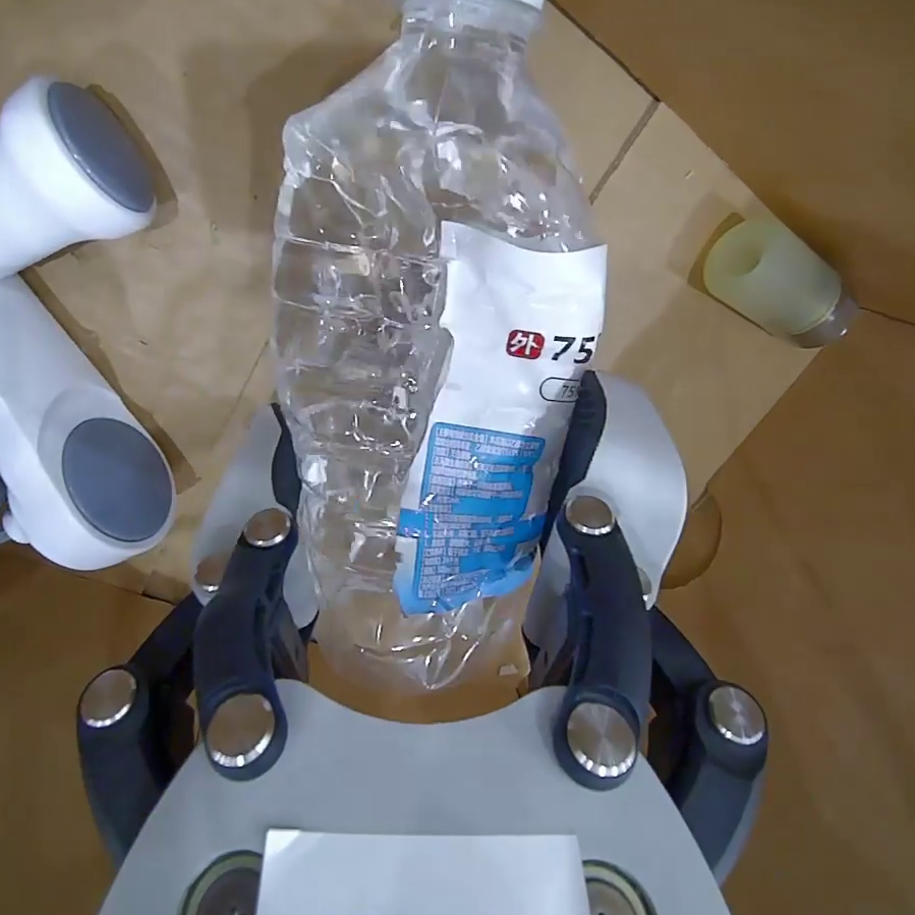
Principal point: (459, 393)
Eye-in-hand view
1. Relative to the camera, what is the 3D location of the stubby pale yellow cylinder? Give three values in centimeters along the axes x right, y down, z forward.
(10.4, -3.8, 13.8)
2. camera frame is x right, y down, z forward. where is the white L-shaped plastic fitting, in centimeters?
(-9.3, -2.4, 11.1)
